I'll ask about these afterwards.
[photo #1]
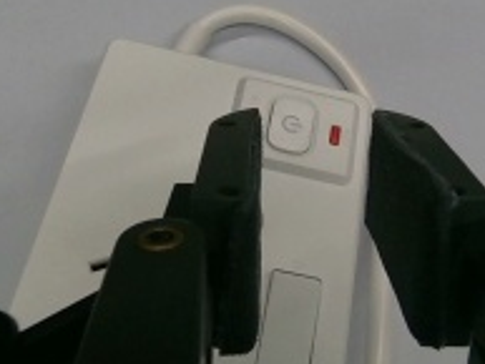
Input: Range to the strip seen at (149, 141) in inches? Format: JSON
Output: {"estimate_in": 6.2}
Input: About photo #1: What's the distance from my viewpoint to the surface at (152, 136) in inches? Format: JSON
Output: {"estimate_in": 6.3}
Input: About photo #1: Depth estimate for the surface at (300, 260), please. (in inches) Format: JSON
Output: {"estimate_in": 5.9}
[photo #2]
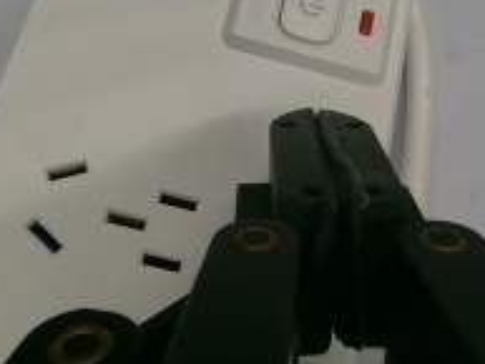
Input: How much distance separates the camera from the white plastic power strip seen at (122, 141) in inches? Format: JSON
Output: {"estimate_in": 4.5}
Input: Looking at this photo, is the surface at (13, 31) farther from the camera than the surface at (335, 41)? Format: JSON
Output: {"estimate": true}
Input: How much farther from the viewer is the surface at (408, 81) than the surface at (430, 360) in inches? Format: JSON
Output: {"estimate_in": 3.1}
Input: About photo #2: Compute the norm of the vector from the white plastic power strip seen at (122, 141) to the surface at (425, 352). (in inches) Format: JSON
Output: {"estimate_in": 2.9}
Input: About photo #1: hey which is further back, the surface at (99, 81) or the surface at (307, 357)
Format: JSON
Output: {"estimate": "surface at (99, 81)"}
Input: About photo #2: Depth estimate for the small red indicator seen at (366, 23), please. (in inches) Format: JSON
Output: {"estimate_in": 4.9}
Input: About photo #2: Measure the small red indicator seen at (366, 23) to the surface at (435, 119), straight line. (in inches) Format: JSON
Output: {"estimate_in": 1.5}
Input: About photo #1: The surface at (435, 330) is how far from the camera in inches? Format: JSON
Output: {"estimate_in": 3.2}
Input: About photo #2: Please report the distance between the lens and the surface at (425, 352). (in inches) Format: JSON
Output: {"estimate_in": 2.6}
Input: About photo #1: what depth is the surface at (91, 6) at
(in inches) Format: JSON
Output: {"estimate_in": 8.0}
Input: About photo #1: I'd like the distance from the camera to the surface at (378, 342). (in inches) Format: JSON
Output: {"estimate_in": 6.3}
